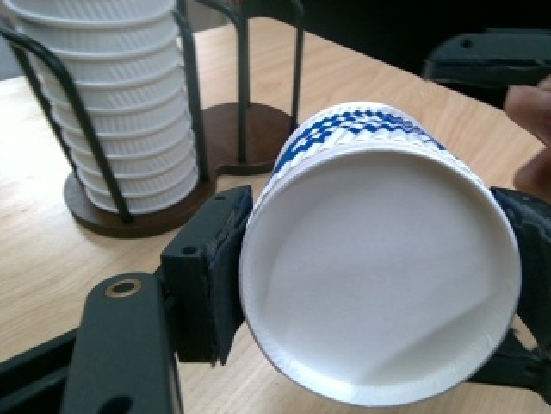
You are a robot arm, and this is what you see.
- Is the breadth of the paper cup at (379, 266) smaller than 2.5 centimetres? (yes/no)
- no
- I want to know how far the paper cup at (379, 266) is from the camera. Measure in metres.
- 0.08 metres
